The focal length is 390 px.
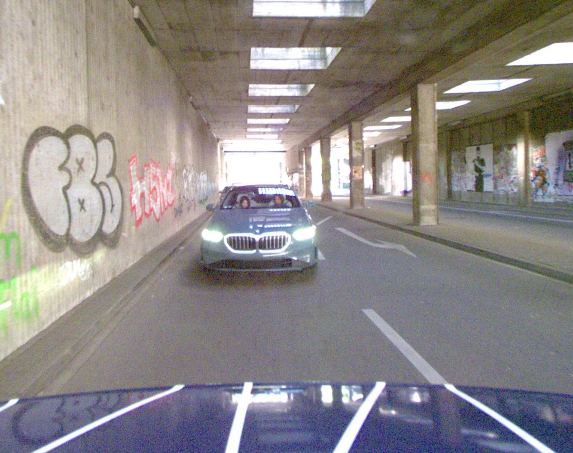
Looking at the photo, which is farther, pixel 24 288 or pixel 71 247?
pixel 71 247

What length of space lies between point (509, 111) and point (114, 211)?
804 inches

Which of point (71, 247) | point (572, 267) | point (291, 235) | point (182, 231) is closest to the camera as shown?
point (71, 247)

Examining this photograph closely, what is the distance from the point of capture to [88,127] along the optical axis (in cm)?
496

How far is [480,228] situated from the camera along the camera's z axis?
1288 cm

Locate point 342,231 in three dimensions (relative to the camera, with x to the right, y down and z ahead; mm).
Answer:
(1669, 86, 12846)

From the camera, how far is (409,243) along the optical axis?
10.2 m

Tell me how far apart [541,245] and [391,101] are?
246 inches

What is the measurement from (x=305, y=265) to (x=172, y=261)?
3.80 m

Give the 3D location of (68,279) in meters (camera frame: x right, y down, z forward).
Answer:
(-2.61, 0.61, 4.47)

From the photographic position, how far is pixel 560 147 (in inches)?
693

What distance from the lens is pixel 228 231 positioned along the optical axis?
20.1 ft

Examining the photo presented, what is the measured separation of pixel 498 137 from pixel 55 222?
22534mm

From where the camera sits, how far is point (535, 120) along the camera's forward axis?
18.7 meters

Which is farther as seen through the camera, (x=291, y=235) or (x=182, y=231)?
(x=182, y=231)

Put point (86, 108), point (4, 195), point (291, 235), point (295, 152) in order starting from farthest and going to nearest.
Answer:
1. point (295, 152)
2. point (291, 235)
3. point (86, 108)
4. point (4, 195)

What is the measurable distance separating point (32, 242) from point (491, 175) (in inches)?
920

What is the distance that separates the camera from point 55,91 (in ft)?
13.1

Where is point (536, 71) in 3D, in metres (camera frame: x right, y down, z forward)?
(7.69, -4.88, 12.63)

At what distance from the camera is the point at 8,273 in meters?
3.31

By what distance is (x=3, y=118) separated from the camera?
3.16 m

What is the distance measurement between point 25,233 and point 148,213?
4717 millimetres

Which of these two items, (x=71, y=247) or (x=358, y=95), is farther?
(x=358, y=95)
